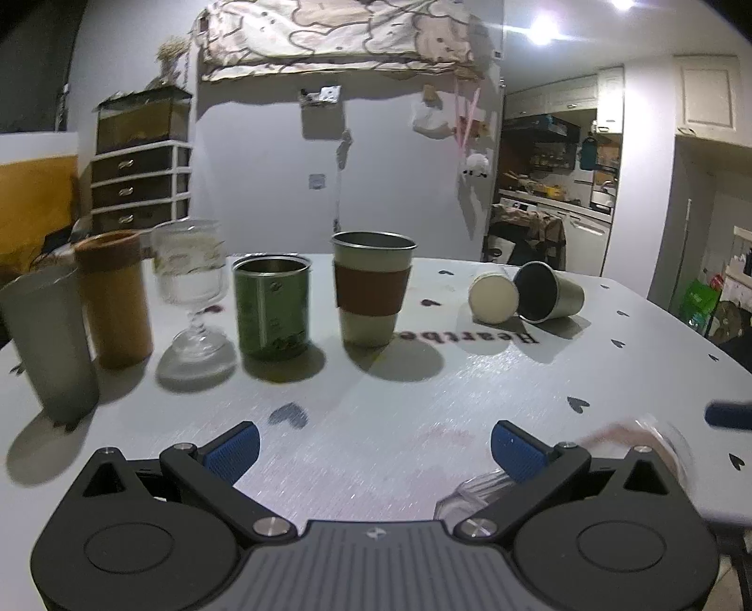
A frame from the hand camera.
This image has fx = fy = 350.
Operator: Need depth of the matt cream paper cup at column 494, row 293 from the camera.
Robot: 0.416 meters
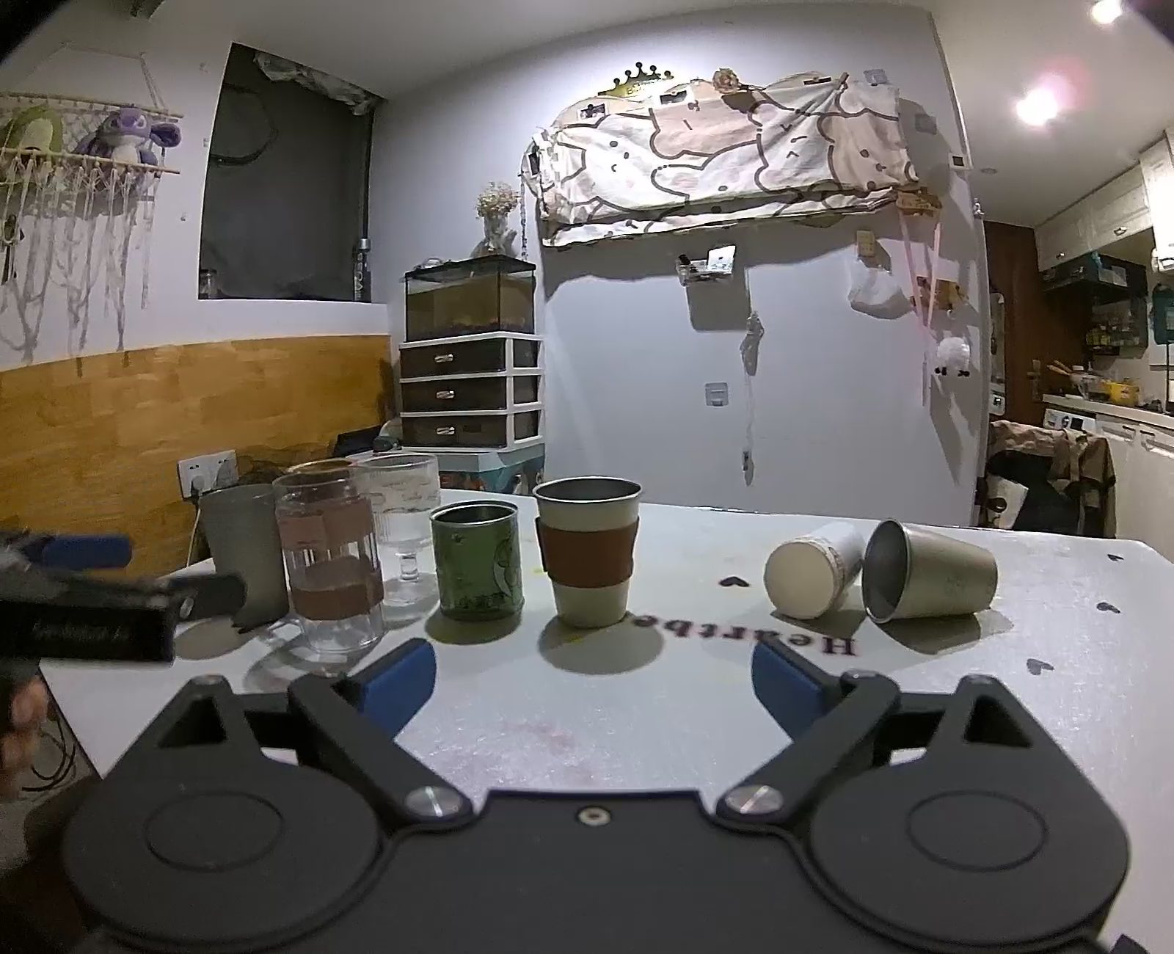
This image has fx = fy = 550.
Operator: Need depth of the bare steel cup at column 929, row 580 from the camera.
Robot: 0.354 meters
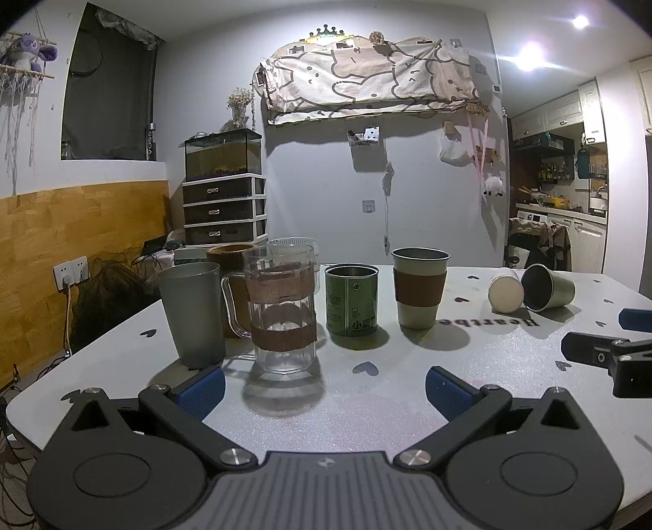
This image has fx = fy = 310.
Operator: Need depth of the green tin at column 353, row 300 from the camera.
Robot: 0.393 meters
